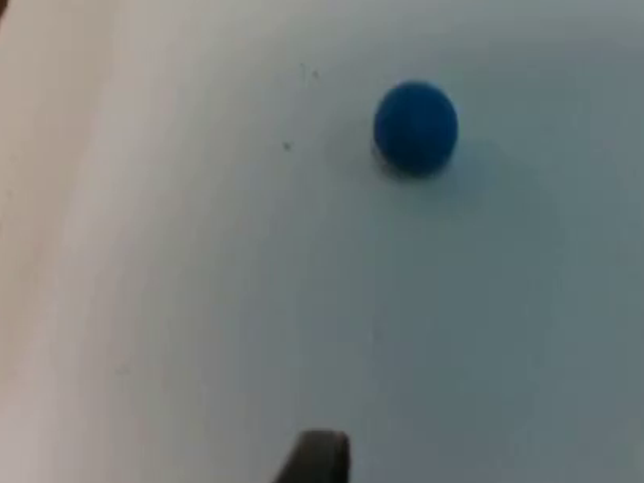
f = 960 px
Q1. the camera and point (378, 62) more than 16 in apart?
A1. Yes

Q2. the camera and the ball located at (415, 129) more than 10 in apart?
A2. Yes

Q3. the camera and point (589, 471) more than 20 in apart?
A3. No

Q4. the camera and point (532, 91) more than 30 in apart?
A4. No

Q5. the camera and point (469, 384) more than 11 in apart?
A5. Yes

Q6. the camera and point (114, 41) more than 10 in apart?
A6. Yes

